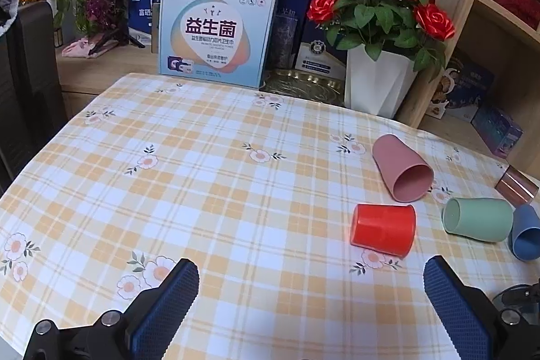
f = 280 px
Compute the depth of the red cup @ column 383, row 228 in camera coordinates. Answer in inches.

11.7

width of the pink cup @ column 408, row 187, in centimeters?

6.4

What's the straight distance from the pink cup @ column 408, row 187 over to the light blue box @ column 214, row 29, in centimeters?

51.9

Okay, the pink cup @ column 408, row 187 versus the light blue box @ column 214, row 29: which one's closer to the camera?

pink cup

